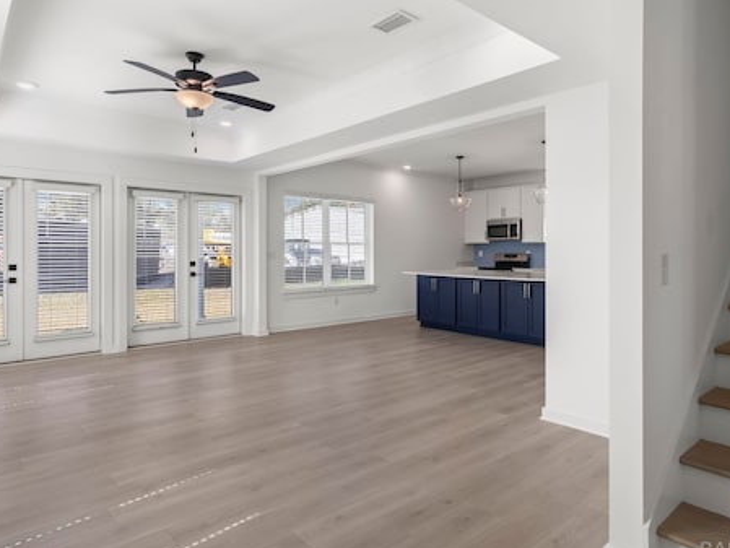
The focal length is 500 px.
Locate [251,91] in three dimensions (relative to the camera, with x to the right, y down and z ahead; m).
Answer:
(-1.15, -1.85, 4.99)

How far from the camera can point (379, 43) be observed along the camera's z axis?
12.5ft

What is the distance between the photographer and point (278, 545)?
2.25 m

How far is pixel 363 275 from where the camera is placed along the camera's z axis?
9.10 meters

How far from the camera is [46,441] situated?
11.6 ft

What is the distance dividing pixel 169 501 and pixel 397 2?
3246 mm

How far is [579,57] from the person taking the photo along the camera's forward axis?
3.04 m

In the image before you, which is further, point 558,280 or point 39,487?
point 558,280

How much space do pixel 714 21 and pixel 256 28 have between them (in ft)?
9.43

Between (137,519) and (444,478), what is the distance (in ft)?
5.23

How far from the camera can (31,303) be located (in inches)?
232

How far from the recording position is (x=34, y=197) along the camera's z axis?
5.85 m

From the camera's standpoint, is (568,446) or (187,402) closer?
(568,446)

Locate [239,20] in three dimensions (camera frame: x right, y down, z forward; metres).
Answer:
(-0.88, -1.80, 3.46)

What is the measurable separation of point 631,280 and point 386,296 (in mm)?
7465

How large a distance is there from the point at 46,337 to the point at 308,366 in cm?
317

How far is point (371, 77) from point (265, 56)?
947 mm

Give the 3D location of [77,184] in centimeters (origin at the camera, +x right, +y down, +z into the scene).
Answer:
(-351, -111, 615)

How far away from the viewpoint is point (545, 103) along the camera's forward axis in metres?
3.79

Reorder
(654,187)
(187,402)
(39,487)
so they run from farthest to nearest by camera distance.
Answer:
(187,402), (39,487), (654,187)

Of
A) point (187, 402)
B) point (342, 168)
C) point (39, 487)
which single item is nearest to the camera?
point (39, 487)

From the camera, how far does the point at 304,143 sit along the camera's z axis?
18.2 feet
